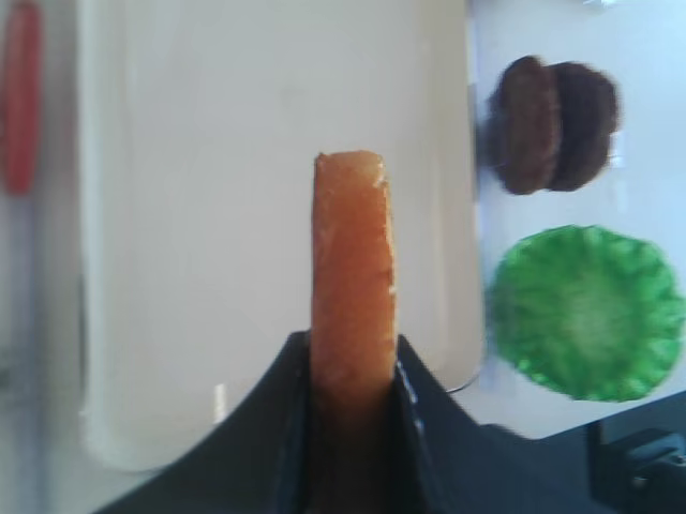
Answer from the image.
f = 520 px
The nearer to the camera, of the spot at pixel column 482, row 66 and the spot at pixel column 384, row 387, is the spot at pixel column 384, row 387.
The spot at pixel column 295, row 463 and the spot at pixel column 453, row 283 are 31 centimetres apart.
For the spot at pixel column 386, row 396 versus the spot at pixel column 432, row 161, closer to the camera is the spot at pixel column 386, row 396.
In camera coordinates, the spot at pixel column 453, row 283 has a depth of 37 centimetres.
